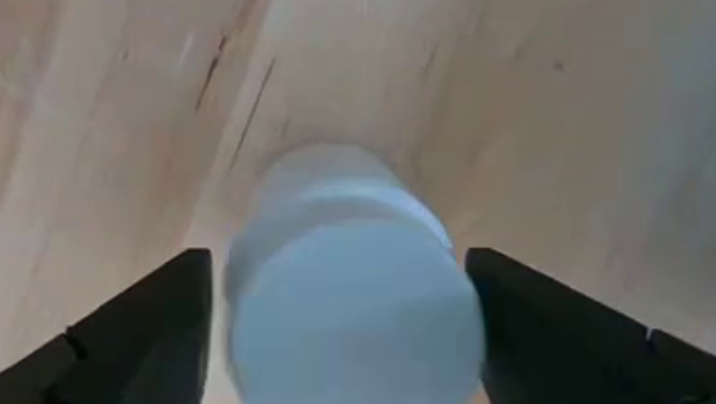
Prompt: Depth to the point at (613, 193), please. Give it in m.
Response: 0.161 m or so.

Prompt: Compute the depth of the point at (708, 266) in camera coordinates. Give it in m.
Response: Its depth is about 0.166 m.

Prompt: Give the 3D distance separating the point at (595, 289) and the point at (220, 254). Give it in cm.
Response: roughly 9.0 cm

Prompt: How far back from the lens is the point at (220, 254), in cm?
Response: 15.6 cm, roughly.

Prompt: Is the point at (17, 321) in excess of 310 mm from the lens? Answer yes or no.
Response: No

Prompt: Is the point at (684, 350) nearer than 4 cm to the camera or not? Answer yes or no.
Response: No

